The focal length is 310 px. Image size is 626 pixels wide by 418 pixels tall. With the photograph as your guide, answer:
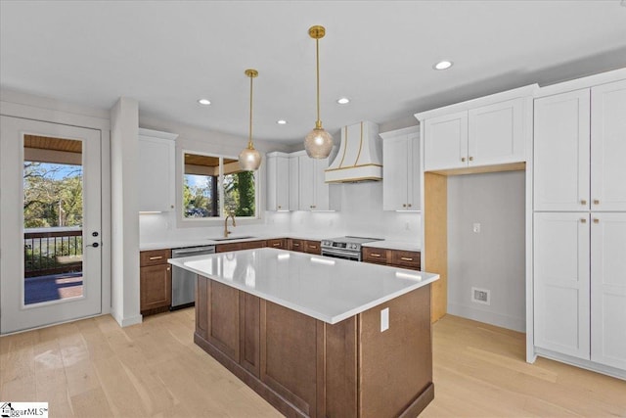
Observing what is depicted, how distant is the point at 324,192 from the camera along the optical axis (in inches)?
204

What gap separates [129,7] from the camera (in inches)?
76.4

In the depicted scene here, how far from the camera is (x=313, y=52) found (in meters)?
2.51

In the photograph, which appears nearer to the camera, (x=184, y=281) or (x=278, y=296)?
(x=278, y=296)

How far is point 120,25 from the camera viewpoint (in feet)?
7.02

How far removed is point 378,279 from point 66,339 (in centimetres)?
339

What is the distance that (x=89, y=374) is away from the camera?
2.57 m

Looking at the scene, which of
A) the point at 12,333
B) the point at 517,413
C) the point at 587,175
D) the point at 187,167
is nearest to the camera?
the point at 517,413

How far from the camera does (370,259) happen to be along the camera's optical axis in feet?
13.3

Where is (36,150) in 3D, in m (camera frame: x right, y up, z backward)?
(-3.21, 0.68, -3.56)

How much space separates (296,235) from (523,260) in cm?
344

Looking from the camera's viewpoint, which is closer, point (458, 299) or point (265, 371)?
point (265, 371)

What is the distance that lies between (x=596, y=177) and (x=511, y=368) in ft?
5.69

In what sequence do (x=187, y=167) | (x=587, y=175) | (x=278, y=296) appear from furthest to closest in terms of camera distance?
(x=187, y=167), (x=587, y=175), (x=278, y=296)

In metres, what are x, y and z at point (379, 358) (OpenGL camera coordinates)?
(0.39, -0.88, -1.80)

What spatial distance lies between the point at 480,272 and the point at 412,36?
2.81 m

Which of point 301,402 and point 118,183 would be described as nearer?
point 301,402

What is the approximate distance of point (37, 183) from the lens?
3.56 metres

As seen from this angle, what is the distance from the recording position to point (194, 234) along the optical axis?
4926 millimetres

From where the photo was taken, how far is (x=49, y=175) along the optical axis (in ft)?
11.9

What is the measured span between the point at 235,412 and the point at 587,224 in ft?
10.1

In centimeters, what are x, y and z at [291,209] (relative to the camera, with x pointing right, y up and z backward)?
(-39, -2, -569)

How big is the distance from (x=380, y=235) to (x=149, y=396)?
3.46 meters
